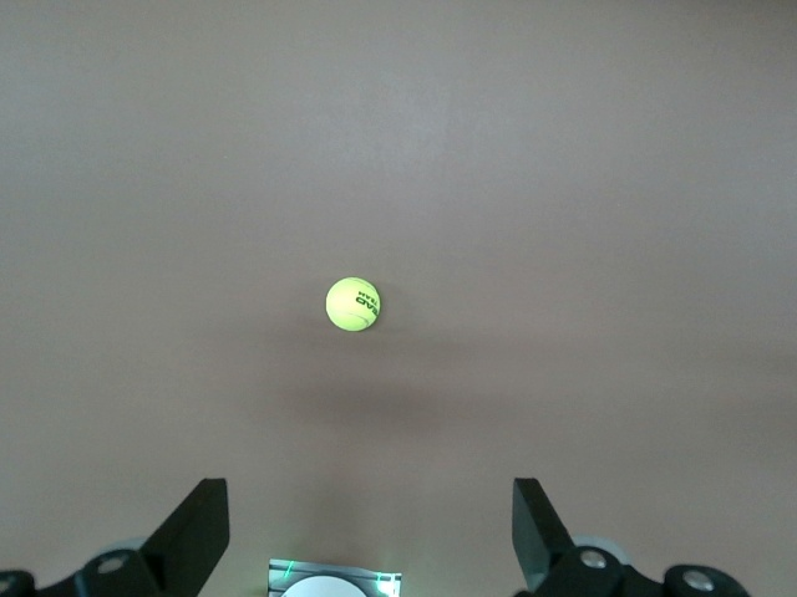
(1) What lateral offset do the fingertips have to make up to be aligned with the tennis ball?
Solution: Left: 0.048m.
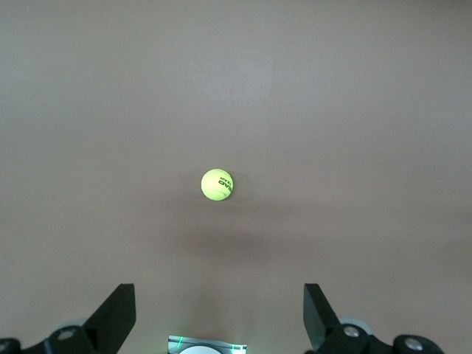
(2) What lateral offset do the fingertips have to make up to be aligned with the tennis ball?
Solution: Left: 0.032m.
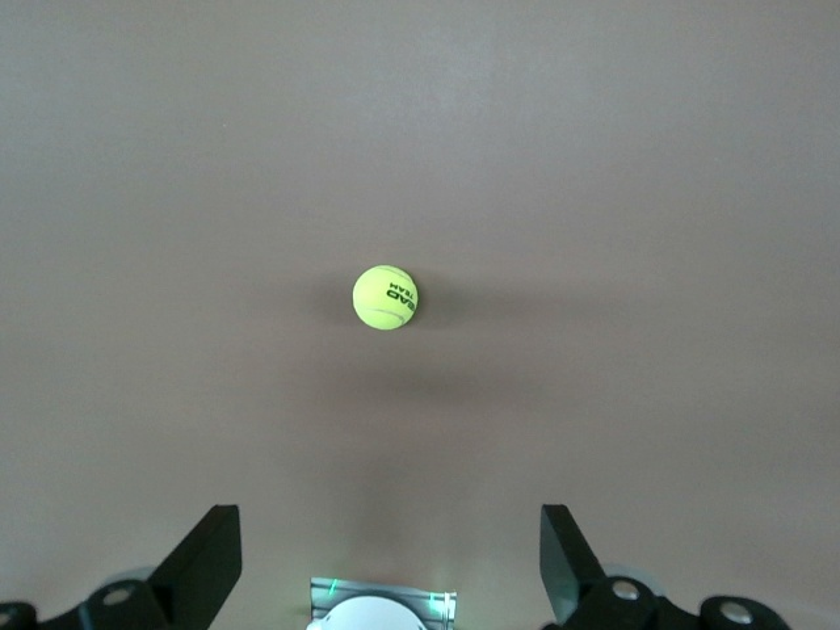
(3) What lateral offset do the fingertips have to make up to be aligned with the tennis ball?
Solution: Left: 0.027m.
